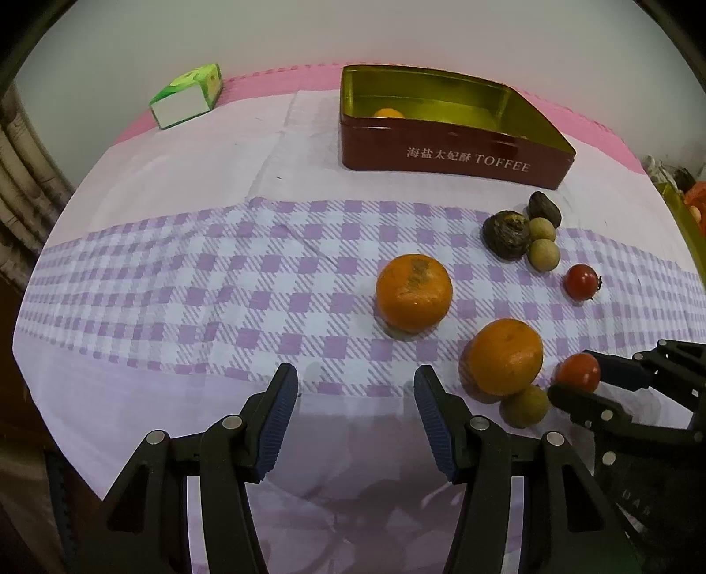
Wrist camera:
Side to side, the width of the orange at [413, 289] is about 4cm.
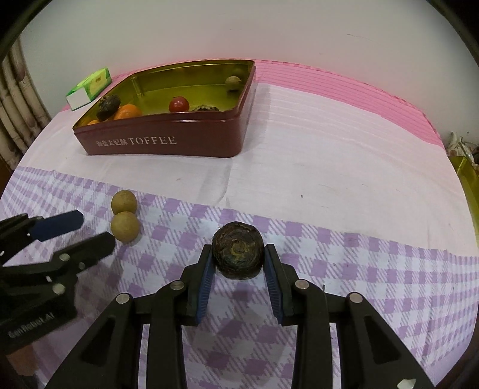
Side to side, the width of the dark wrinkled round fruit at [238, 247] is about 3cm.
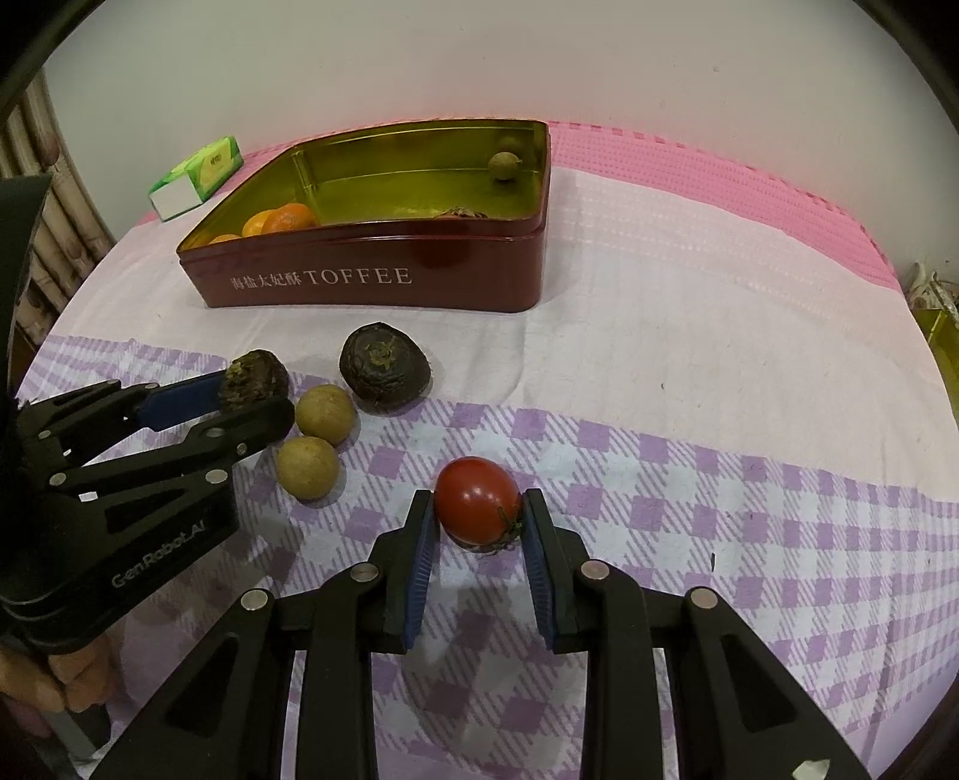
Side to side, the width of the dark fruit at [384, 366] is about 3cm.
